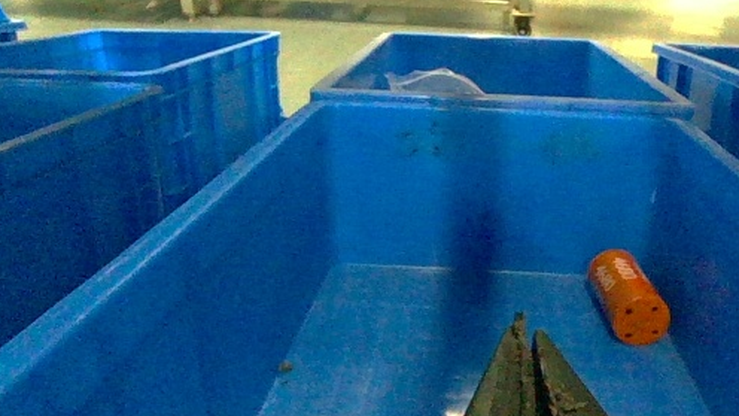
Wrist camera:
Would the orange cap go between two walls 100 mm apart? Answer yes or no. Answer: Yes
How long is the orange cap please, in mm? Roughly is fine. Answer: Around 87 mm
